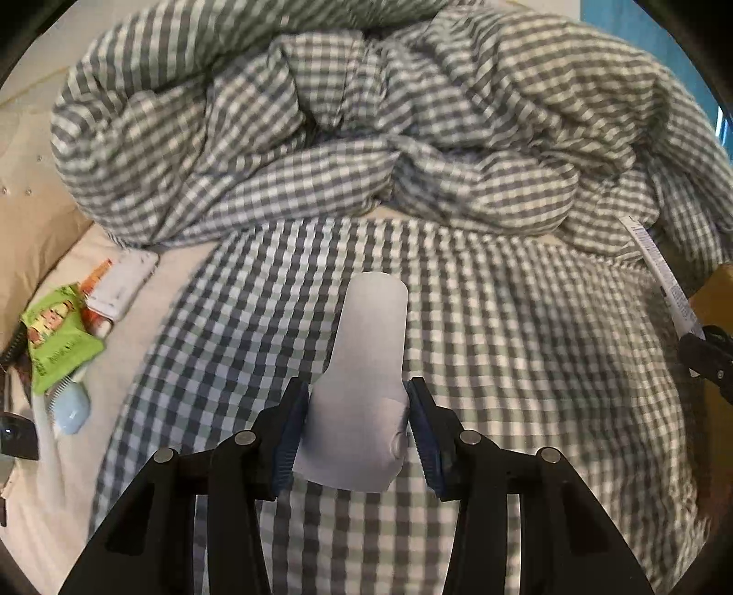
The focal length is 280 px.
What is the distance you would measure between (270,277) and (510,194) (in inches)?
11.43

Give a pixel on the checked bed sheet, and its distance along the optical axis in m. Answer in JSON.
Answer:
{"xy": [504, 366], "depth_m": 0.207}

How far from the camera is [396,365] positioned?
0.116 m

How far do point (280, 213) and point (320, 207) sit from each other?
45 millimetres

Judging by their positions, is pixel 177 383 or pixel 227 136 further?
pixel 227 136

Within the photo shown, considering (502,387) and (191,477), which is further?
(502,387)

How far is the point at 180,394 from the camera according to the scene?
0.591 ft

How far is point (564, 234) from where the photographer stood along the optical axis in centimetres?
31.4

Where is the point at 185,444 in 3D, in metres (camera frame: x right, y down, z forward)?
(-0.122, 0.093, 0.159)

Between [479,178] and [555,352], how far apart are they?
0.705 ft

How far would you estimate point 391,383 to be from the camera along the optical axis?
0.353 ft

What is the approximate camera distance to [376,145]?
0.895ft

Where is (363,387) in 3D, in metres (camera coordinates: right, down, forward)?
(0.003, 0.028, 0.103)

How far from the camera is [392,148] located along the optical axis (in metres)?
0.274

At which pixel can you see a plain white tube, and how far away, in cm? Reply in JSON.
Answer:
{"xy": [367, 366], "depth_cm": 11.0}

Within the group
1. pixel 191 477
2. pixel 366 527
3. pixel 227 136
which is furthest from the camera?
pixel 227 136

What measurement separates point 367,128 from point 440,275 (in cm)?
19.3

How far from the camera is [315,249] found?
0.962ft

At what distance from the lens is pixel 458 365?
8.26 inches
